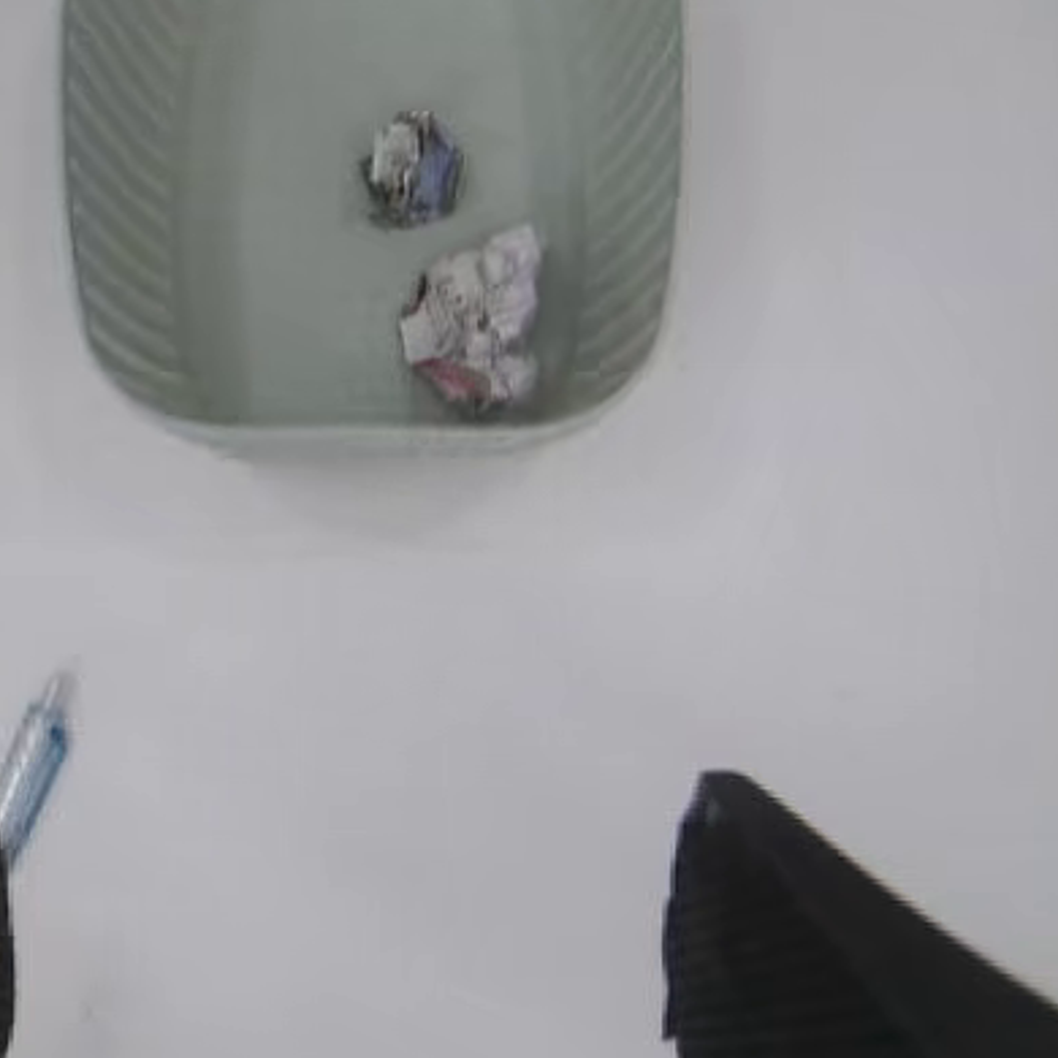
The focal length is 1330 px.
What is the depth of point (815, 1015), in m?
0.089
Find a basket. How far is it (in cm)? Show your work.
Location: (112, 183)
Edges: (66, 193), (679, 193)
Apparent span = 679 − 66 = 613 px
Physical span ≈ 15.7 cm
Depth = focal length × physical span / apparent span = 1330 × 15.7 / 613 = 34.1 cm
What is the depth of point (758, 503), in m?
0.410
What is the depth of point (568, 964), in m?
0.394
